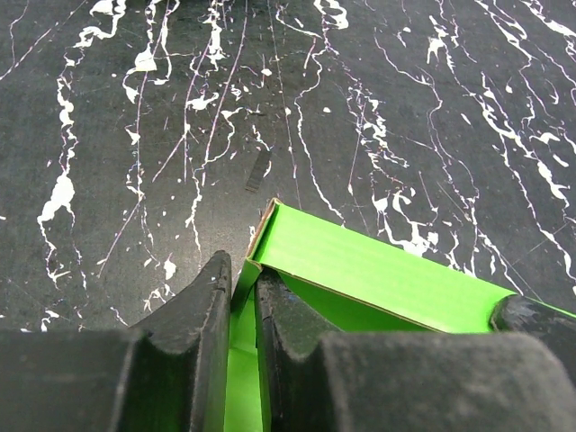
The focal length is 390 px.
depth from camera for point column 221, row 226 0.199 meters
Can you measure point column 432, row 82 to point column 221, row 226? 0.199 meters
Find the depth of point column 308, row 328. 0.082 meters
